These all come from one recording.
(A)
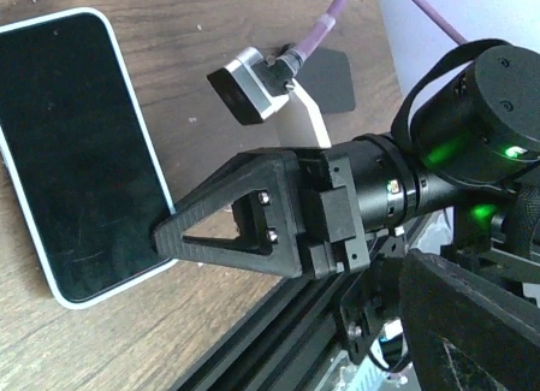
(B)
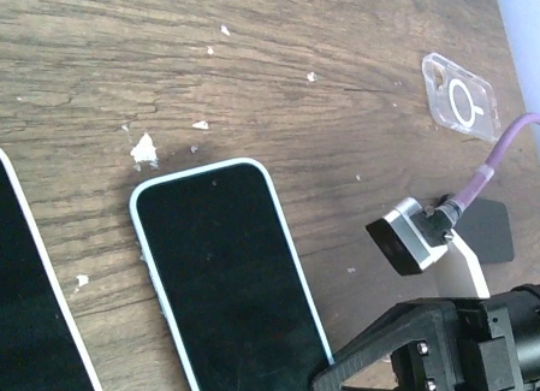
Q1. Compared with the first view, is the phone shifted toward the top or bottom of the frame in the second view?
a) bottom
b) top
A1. a

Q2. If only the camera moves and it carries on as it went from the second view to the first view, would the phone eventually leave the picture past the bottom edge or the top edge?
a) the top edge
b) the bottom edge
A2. a

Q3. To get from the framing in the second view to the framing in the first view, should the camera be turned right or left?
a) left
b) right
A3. b

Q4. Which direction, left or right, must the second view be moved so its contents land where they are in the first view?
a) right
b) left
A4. b

